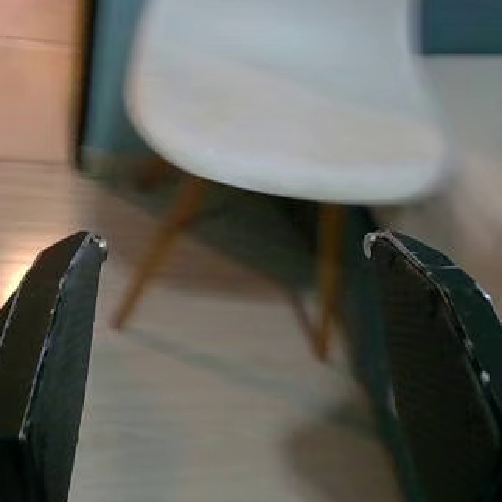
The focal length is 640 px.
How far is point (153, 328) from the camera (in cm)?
102.7
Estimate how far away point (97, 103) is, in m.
1.170
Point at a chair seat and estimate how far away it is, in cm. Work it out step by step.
Position in the image: (240, 125)
Endpoints: (130, 110), (445, 147)
Span in the image = √((445 − 130)² + (147 − 110)²) = 317 px
Real span ≈ 41.4 cm
Depth = focal length × real span ÷ span in the image = 640 × 41.4 ÷ 317 = 83.6 cm
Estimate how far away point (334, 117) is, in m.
0.848
